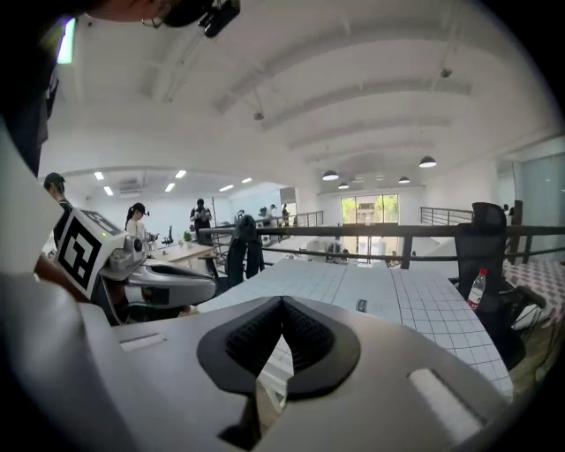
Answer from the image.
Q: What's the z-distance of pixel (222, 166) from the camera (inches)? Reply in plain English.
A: The distance between the lens and pixel (222, 166) is 98.9 inches.
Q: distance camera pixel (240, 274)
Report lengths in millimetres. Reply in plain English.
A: The camera is separated from pixel (240, 274) by 1146 millimetres.
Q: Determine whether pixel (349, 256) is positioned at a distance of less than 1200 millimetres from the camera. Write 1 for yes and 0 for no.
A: 1
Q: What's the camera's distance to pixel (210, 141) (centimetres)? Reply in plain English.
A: The range from the camera to pixel (210, 141) is 220.3 centimetres.
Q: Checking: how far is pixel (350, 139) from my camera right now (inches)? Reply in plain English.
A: Pixel (350, 139) lies at roughly 132.5 inches from the camera.
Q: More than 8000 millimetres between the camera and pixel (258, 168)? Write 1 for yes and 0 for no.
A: 0
